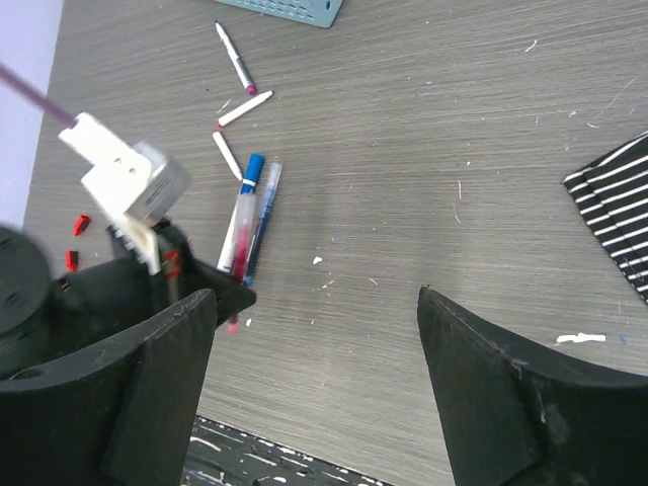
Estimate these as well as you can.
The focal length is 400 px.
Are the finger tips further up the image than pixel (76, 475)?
Yes.
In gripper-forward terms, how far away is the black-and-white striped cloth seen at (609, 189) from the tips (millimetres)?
About 140 mm along the axis.
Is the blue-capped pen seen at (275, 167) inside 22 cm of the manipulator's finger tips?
No
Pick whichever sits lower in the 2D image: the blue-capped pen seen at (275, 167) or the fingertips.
The fingertips are lower in the 2D image.
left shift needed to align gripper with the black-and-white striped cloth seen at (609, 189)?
No
